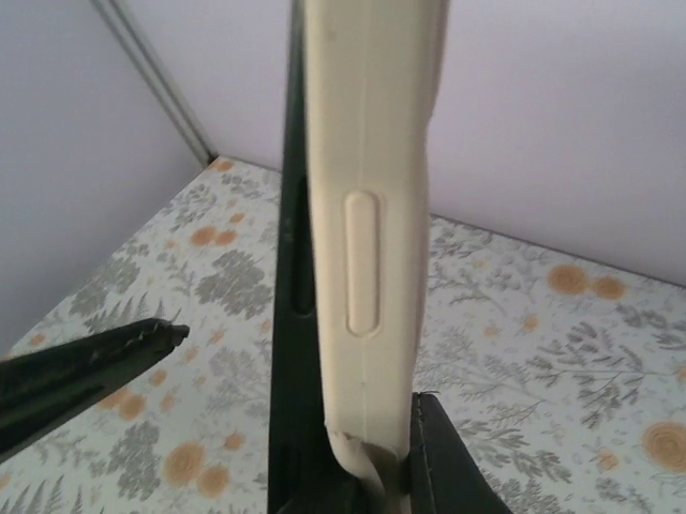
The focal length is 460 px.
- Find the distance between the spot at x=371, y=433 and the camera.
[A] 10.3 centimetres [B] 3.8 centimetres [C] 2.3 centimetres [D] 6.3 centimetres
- [D] 6.3 centimetres
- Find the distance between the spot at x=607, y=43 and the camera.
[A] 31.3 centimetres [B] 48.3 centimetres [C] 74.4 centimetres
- [A] 31.3 centimetres
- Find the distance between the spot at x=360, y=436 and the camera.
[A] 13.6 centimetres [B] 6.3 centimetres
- [B] 6.3 centimetres
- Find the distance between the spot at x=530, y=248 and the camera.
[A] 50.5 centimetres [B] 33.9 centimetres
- [A] 50.5 centimetres
